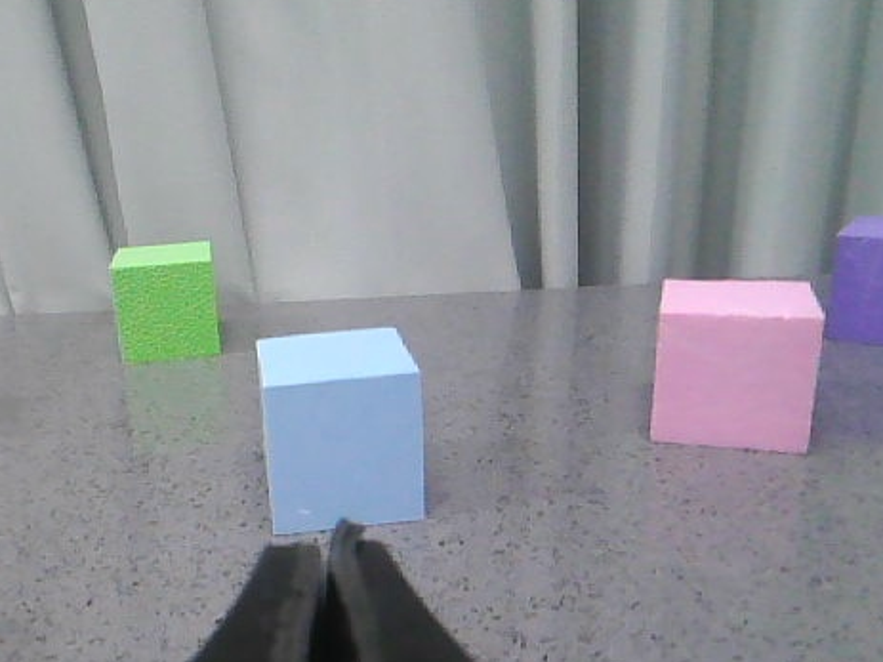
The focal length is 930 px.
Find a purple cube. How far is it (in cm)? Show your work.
Position in the image: (882, 268)
Opposite edges: (878, 218), (878, 344)
Size in pixels = 344 - 218 = 126 px
Physical size ~ 7.2 cm
Distance = focal length * physical size / size in pixels = 930 * 7.2 / 126 = 53.1 cm
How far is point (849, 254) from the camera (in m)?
0.52
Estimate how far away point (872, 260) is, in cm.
51.2
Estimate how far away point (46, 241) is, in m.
0.69
